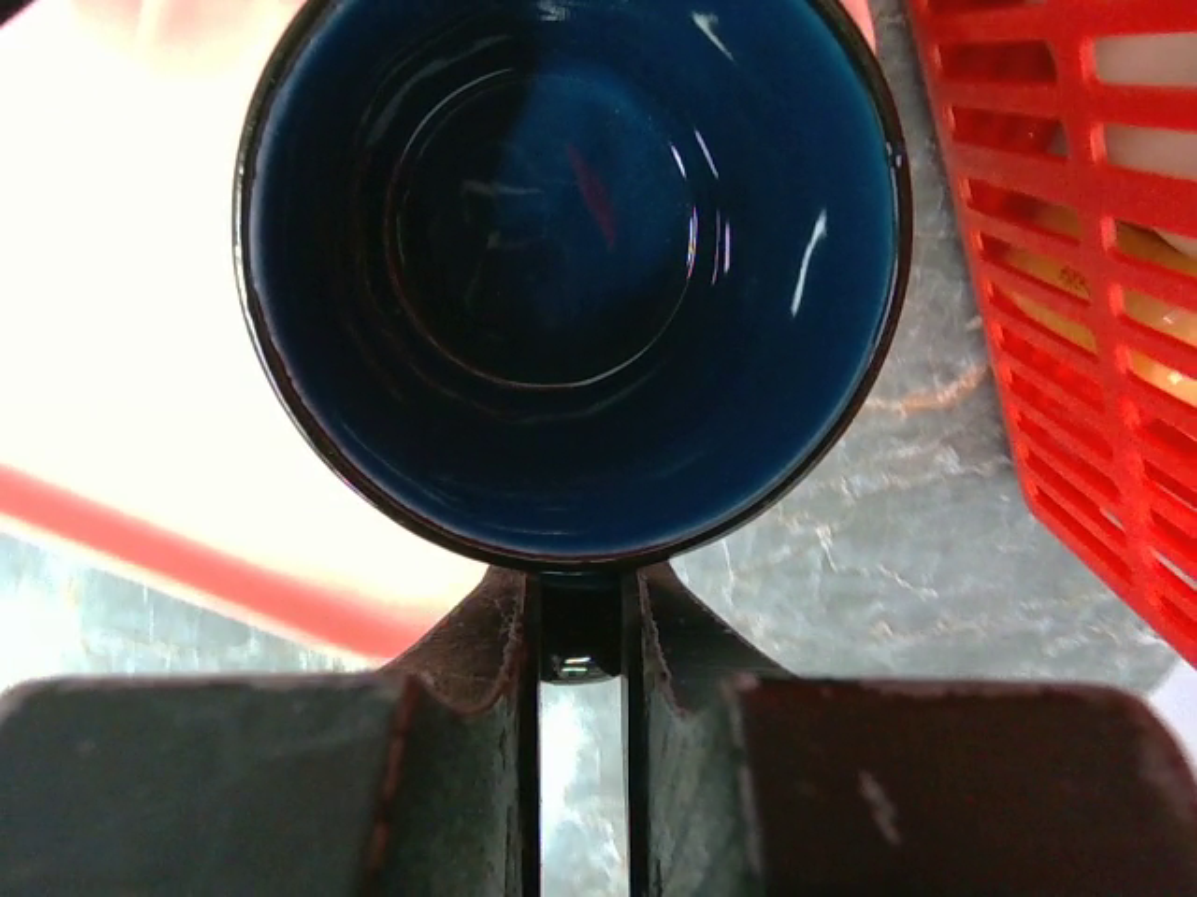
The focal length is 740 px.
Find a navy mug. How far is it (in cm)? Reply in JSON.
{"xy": [575, 251], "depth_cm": 16.2}
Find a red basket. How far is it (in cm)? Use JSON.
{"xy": [1087, 298], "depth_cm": 15.9}
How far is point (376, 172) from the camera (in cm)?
13.4
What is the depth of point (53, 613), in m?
0.206
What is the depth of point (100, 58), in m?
0.153
